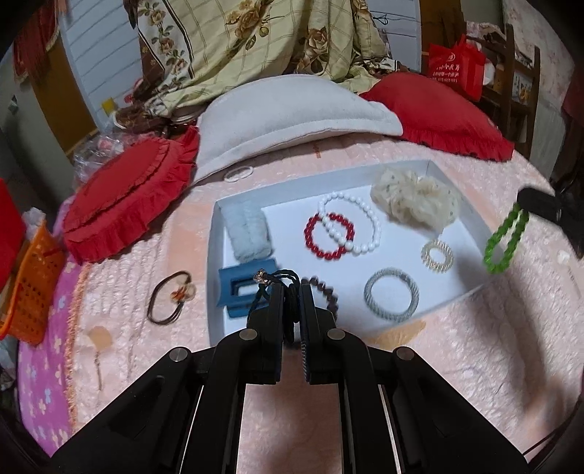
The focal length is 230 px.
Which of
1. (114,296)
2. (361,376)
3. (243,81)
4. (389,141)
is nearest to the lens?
(361,376)

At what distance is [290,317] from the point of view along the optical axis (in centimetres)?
11.2

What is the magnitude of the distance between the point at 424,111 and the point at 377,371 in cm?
50.3

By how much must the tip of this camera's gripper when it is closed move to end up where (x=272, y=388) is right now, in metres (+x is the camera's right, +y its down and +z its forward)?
(-0.015, 0.104, 0.043)

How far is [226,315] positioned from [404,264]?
203 mm

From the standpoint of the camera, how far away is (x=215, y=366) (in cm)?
6.1

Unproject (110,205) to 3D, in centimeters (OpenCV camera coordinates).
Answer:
(-29.2, -5.4, 28.0)

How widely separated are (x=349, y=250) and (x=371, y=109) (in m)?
0.278

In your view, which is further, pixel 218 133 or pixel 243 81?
pixel 243 81

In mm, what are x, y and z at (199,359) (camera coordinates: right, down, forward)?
(-32, 44, 69)

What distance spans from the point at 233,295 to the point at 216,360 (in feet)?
0.542

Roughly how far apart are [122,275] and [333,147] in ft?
1.419

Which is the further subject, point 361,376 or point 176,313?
point 176,313

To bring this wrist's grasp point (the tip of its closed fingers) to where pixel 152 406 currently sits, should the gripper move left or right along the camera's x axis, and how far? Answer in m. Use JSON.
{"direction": "left", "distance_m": 0.042}

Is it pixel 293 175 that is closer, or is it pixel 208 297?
pixel 208 297

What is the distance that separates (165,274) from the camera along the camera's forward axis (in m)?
0.263

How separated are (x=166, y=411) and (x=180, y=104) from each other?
2.696 feet

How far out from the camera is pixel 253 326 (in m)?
0.088

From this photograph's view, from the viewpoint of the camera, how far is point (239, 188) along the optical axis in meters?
0.356

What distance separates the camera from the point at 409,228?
0.834ft

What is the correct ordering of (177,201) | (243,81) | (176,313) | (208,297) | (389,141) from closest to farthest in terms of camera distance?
(208,297) < (176,313) < (177,201) < (389,141) < (243,81)

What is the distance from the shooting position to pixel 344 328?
19.8 cm

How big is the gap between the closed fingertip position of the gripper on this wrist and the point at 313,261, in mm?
122

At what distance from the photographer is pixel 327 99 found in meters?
0.338

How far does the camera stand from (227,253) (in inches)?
10.88

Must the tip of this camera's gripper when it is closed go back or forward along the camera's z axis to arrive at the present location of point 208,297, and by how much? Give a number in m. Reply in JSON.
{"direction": "forward", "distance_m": 0.079}

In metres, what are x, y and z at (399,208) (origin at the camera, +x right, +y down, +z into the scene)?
(0.130, -0.036, 0.241)
